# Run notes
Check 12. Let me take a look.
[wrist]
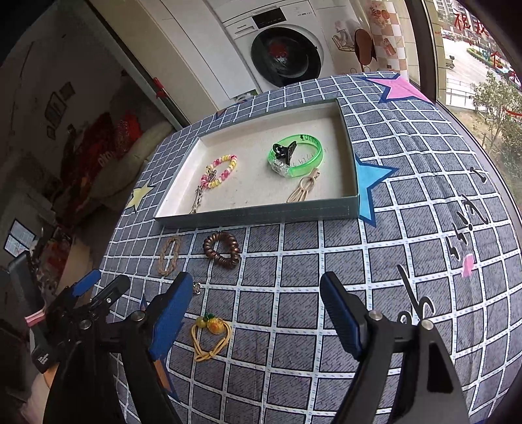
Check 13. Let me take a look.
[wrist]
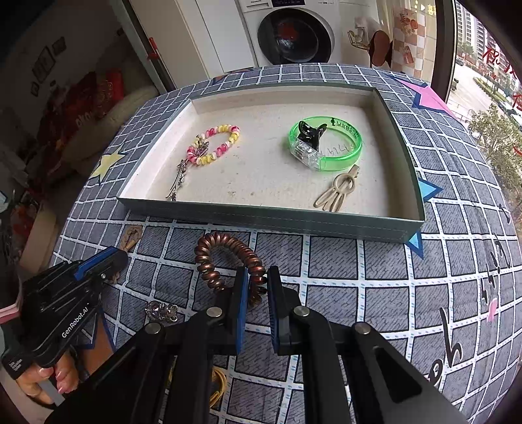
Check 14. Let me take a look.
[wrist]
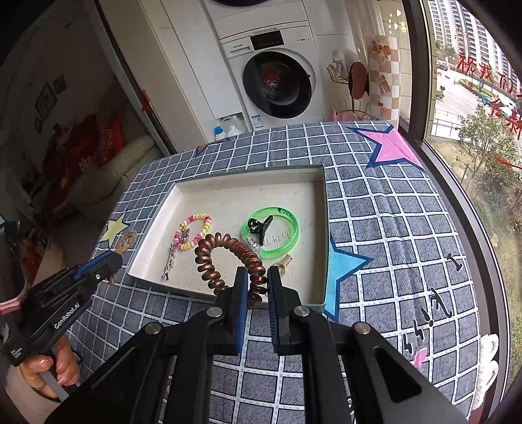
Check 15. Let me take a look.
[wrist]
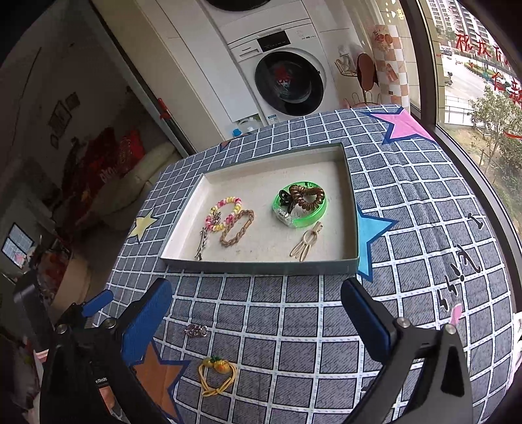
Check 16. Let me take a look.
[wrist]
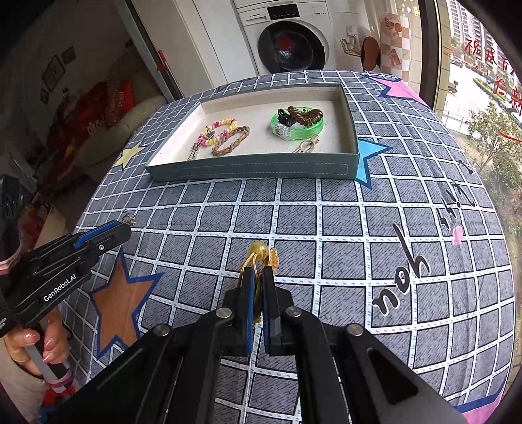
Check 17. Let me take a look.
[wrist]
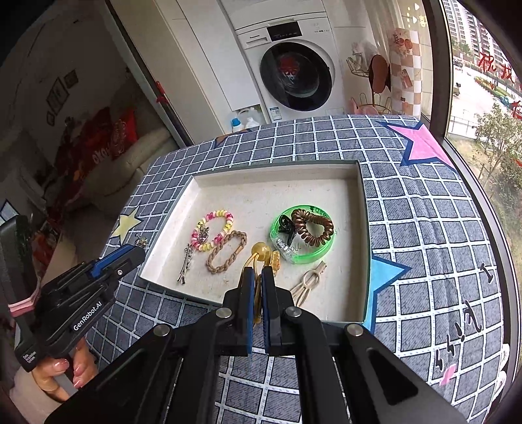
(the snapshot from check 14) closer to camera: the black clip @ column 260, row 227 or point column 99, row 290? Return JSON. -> {"answer": "black clip @ column 260, row 227"}
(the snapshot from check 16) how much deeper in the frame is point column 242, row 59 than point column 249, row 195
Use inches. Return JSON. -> {"answer_in": 35}
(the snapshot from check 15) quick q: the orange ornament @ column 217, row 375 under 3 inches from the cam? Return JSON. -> {"answer": false}
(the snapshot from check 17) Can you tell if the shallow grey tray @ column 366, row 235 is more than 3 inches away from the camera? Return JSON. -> {"answer": true}
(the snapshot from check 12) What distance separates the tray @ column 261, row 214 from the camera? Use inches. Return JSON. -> {"answer_in": 8}
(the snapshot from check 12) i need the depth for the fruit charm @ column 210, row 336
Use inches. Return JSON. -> {"answer_in": 7}
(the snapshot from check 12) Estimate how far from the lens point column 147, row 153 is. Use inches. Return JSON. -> {"answer_in": 42}
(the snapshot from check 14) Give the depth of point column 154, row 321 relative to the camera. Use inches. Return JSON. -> {"answer_in": 9}
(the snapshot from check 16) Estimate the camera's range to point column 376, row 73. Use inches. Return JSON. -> {"answer_in": 14}
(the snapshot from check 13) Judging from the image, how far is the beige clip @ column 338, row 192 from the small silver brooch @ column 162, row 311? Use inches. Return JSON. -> {"answer_in": 7}
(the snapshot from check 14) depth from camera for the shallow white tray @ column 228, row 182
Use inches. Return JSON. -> {"answer_in": 14}
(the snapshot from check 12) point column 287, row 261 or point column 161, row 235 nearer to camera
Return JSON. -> {"answer": "point column 287, row 261"}
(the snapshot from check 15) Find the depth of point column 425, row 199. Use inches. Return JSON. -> {"answer_in": 8}
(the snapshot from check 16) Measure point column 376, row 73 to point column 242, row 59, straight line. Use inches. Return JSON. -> {"answer_in": 46}
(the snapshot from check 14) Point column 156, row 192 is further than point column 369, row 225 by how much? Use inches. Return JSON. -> {"answer_in": 8}
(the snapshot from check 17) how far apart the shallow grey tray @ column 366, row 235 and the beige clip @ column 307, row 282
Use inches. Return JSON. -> {"answer_in": 3}
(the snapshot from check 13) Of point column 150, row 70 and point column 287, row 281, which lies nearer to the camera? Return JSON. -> {"answer": "point column 287, row 281"}
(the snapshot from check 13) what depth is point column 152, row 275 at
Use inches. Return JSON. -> {"answer_in": 7}
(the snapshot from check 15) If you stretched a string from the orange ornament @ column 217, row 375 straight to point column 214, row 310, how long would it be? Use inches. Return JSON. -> {"answer_in": 3}
